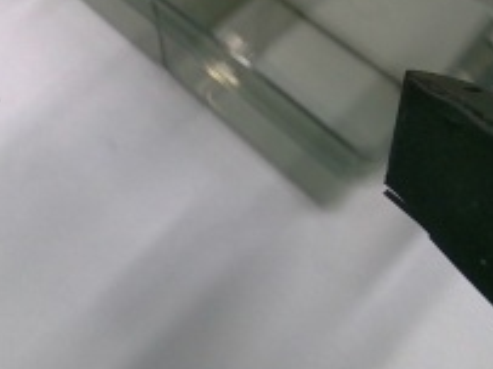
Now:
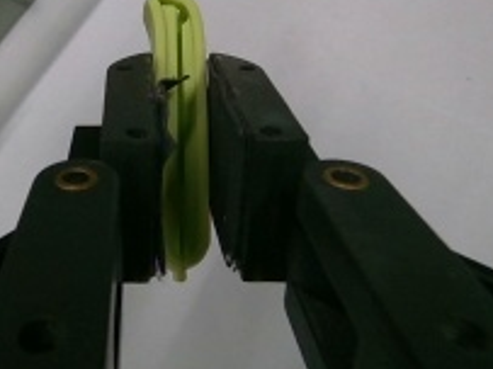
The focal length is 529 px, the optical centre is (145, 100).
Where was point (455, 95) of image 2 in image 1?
out of view
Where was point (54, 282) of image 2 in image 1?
on the gripper
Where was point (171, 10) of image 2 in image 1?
out of view
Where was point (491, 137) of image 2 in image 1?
out of view
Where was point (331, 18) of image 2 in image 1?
out of view
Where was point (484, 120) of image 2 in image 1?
out of view
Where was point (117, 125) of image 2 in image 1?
on the gripper
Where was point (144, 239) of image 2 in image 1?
on the gripper
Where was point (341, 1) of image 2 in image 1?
out of view
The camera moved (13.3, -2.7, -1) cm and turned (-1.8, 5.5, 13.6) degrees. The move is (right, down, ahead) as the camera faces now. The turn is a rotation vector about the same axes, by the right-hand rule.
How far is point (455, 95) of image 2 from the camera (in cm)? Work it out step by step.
Same point in image 1: out of view, so can't triangulate
Depth ≈ 15.5 cm
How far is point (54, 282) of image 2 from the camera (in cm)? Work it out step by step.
Same point in image 1: it moves with the camera, so can't triangulate
Depth ≈ 5.6 cm
